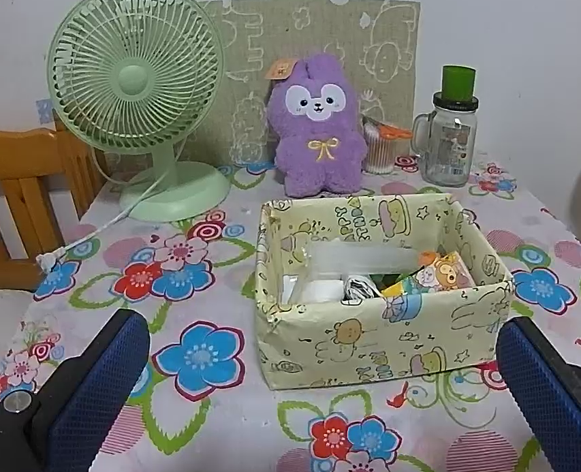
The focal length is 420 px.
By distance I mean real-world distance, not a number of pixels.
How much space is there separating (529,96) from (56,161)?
894 millimetres

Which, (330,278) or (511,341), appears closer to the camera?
(511,341)

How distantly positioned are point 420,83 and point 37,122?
696 mm

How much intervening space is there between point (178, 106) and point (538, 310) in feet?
1.512

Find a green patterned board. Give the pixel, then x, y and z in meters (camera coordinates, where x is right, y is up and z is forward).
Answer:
(316, 38), at (0.039, 0.316, 0.618)

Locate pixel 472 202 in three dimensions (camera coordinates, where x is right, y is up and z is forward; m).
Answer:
(0.268, 0.046, 0.577)

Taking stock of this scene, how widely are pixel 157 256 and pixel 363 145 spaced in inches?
13.36

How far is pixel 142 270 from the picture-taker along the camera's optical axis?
1.551 feet

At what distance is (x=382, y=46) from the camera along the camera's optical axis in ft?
2.072

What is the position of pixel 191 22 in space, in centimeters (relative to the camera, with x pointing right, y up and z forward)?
(-11.4, 23.4, 41.5)

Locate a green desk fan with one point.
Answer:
(139, 92)

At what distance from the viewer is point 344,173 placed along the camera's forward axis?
0.599 m

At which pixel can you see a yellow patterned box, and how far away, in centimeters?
(384, 317), 28.0 centimeters

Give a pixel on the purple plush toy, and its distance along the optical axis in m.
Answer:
(316, 133), 0.582 m

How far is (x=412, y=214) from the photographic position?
40.7 cm

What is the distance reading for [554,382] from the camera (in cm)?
7.7

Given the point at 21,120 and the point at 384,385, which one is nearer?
the point at 384,385

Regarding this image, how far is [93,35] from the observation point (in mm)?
390

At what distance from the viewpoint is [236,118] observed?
2.236ft

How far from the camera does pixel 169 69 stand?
1.401ft

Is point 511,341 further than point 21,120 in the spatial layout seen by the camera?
No
